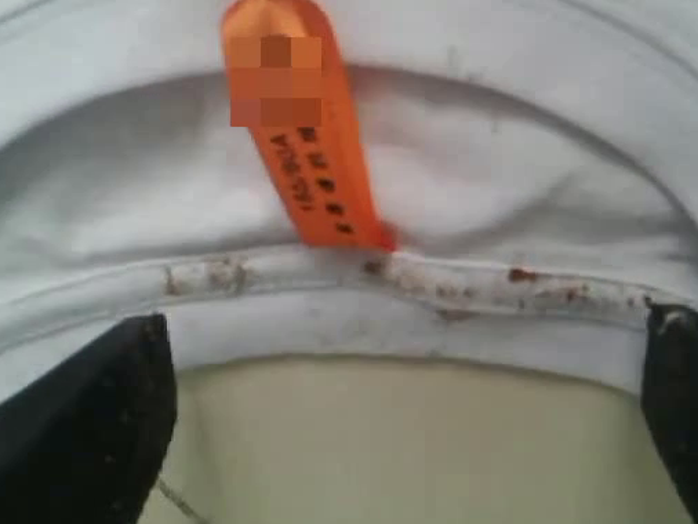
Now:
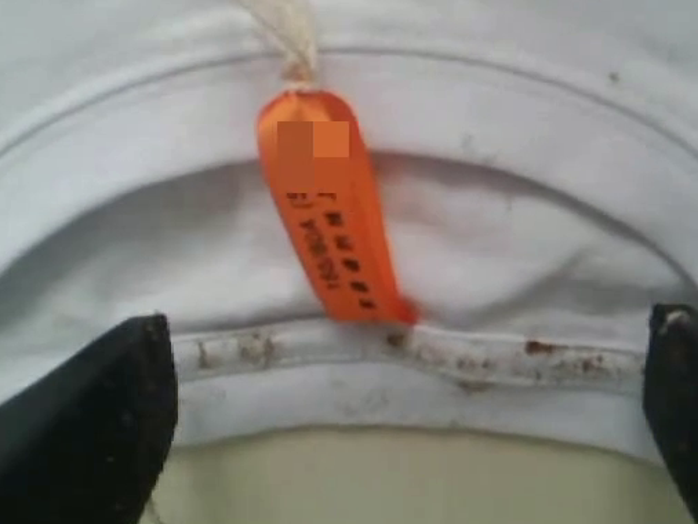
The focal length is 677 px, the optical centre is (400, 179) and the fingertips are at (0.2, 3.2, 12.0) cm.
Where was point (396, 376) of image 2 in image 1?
[374, 304]
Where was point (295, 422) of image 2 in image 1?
[270, 351]
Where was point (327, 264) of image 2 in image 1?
[301, 184]
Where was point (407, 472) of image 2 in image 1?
[385, 401]
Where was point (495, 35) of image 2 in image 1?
out of view
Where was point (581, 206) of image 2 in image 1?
[572, 128]
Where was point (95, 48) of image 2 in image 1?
out of view
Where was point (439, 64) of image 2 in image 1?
out of view
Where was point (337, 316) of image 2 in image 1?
[312, 241]
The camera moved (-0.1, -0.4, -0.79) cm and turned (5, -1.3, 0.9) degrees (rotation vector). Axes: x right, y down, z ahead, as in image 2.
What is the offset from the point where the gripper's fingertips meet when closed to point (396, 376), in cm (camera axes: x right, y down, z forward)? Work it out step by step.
In image 1: (374, 304)
Lens distortion: small, but the point shifts too little to triangulate reliably
Estimated depth: about 13.6 cm
Right of the camera = (x - centre x) * depth / focal length = (396 - 400) * 13.6 / 677 = -0.1 cm
Down from the camera = (y - centre y) * depth / focal length = (376 - 179) * 13.6 / 677 = 4.0 cm
From the fingertips = (right, down, depth) - fingertips = (-0.1, 4.0, 13.6) - (0.2, 3.2, 12.0) = (-0.3, 0.8, 1.6) cm
Is that point where the fingertips would close? maybe
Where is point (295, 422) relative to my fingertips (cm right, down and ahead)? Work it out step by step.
In image 1: (270, 351)
Lens distortion: small
Without the rotation = (270, 351) rotated by (-5, 1.3, -0.9) degrees = (286, 417)
Parallax in x = 286 - 295 = -9 px, too small to triangulate
Estimated depth: about 14.2 cm
Right of the camera = (x - centre x) * depth / focal length = (295 - 400) * 14.2 / 677 = -2.2 cm
Down from the camera = (y - centre y) * depth / focal length = (422 - 179) * 14.2 / 677 = 5.1 cm
From the fingertips = (right, down, depth) - fingertips = (-2.2, 5.1, 14.2) - (0.2, 3.2, 12.0) = (-2.4, 1.9, 2.2) cm
Is that point where the fingertips would close? no
